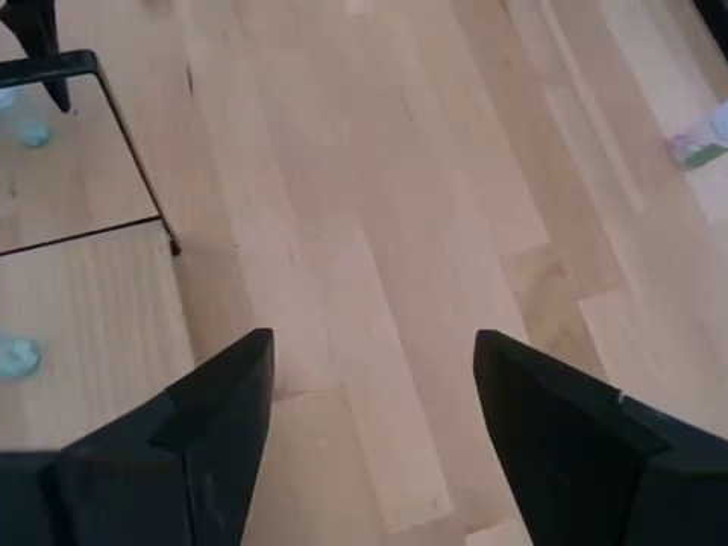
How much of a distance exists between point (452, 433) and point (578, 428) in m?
0.285

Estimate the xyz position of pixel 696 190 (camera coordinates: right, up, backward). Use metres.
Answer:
(0.282, 0.070, -0.436)

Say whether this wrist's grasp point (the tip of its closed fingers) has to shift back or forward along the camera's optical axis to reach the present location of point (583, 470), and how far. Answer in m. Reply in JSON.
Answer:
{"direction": "back", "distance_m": 0.038}

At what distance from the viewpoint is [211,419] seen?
69 mm

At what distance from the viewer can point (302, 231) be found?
1.188ft

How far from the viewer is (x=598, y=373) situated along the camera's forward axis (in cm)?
37.4

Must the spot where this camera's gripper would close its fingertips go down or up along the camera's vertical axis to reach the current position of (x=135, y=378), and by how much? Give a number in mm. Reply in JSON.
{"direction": "down", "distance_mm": 42}

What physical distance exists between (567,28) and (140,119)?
38.6 cm

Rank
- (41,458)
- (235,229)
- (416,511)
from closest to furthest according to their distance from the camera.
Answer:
(41,458) → (416,511) → (235,229)

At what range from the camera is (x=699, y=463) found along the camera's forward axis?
60 millimetres

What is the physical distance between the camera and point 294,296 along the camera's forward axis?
34.8cm

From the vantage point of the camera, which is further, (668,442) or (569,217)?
(569,217)

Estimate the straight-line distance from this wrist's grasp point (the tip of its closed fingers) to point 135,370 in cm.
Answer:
21.3

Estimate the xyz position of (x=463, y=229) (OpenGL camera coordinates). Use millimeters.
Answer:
(75, 33, -386)

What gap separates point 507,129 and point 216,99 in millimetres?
240

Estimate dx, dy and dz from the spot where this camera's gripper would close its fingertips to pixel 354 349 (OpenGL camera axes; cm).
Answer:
(-1.0, -3.5, -23.6)

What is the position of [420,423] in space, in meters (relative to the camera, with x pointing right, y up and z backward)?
(0.038, -0.103, -0.340)

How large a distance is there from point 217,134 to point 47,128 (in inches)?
4.91

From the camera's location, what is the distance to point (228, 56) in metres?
0.391

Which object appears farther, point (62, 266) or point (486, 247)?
point (486, 247)

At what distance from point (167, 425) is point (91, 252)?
0.263 meters

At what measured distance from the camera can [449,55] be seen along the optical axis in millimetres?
430

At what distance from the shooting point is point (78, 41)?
1.214ft

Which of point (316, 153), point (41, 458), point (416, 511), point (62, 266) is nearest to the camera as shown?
point (41, 458)

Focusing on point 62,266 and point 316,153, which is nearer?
point 62,266

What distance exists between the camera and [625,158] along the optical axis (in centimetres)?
43.3

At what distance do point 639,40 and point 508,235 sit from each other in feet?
0.818
